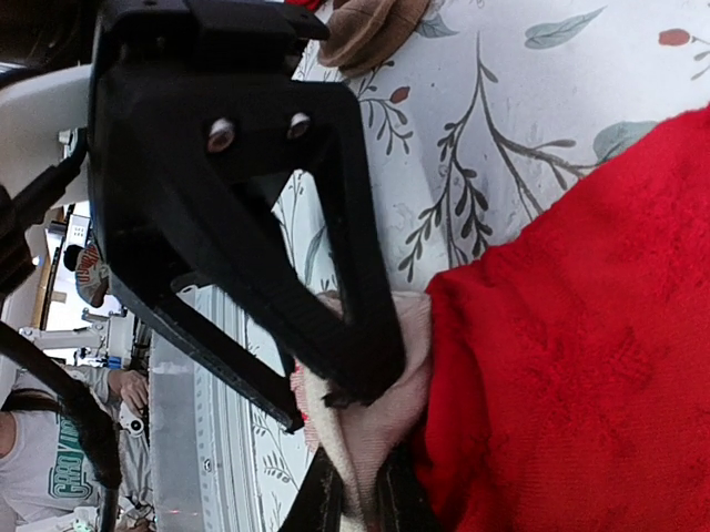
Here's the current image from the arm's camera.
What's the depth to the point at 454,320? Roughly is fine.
Approx. 3 inches.
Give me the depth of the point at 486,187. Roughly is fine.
Approx. 4 inches.
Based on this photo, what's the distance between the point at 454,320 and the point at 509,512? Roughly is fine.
Approx. 2 inches.
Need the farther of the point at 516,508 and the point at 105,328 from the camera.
The point at 105,328.
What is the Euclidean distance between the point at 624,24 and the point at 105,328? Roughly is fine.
Approx. 43 inches.
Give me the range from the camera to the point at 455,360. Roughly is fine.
Approx. 3 inches.
